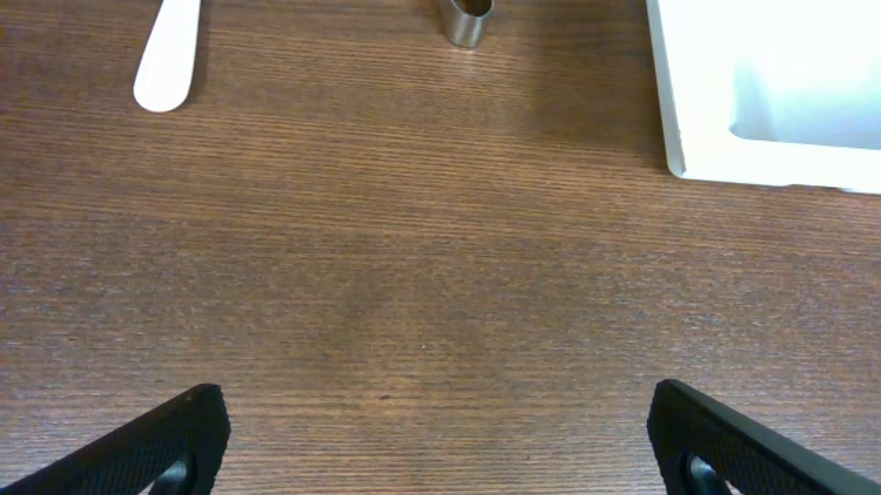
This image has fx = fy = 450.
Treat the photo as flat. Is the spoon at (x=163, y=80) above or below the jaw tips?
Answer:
above
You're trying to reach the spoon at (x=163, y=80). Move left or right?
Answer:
left
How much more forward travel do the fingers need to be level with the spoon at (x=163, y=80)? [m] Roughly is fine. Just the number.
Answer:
0.13
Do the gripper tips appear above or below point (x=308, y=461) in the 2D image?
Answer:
above
